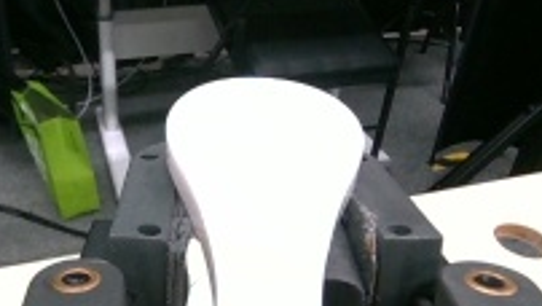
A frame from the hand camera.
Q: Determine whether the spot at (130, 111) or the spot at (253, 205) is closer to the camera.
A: The spot at (253, 205), I think.
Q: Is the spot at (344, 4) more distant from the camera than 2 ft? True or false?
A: True
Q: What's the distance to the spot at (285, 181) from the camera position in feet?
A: Estimated at 0.3 ft.
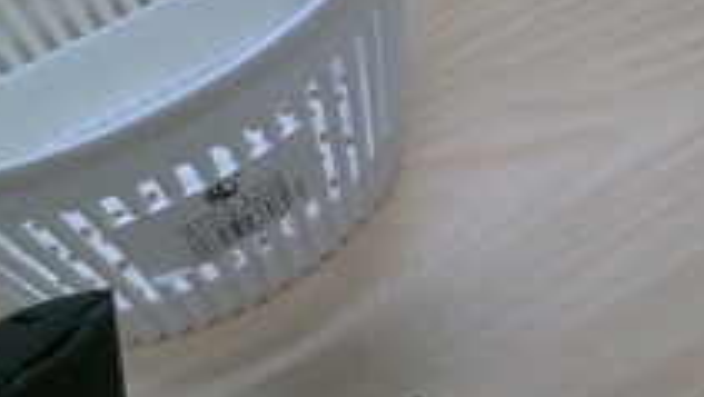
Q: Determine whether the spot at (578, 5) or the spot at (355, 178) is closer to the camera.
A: The spot at (355, 178), I think.
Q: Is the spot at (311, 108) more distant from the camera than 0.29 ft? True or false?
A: True
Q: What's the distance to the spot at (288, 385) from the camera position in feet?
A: Estimated at 0.7 ft.
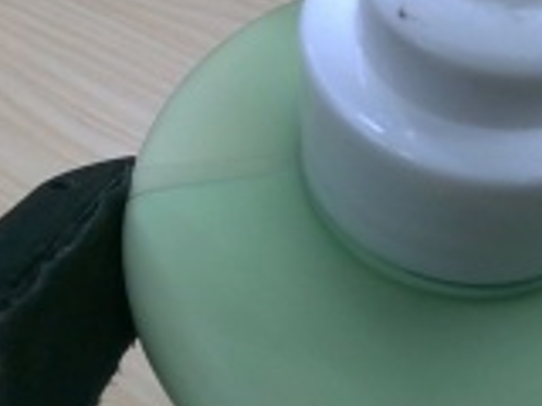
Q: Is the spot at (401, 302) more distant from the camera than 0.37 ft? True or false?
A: False
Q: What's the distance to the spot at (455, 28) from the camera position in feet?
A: Estimated at 0.2 ft.
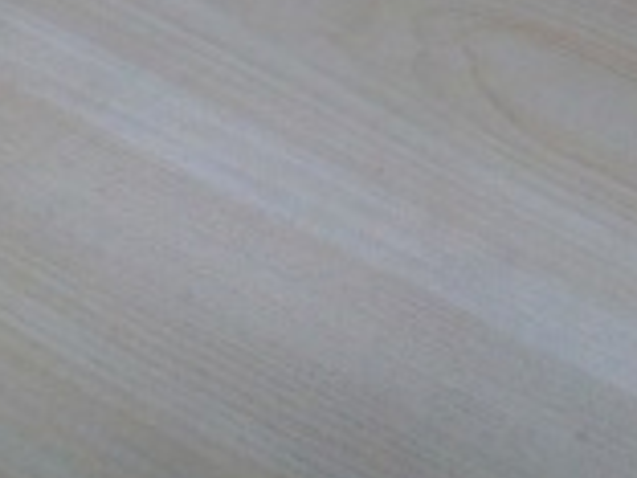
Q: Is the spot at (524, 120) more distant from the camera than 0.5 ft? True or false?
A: True
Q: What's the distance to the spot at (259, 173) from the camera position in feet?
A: Estimated at 0.7 ft.
